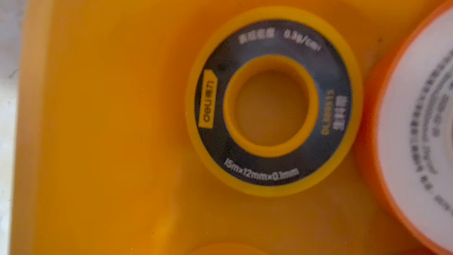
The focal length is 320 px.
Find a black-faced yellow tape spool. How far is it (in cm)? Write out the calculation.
Location: (280, 39)
Edges: (198, 63), (353, 140)
Span in pixels = sqrt((353 - 198)^2 + (140 - 63)^2) = 173 px
Actual span ≈ 5.6 cm
Distance from the camera = focal length * actual span / span in pixels = 320 * 5.6 / 173 = 10.4 cm
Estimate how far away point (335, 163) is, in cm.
10.2
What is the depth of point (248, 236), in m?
0.123
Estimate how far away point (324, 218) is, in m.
0.119
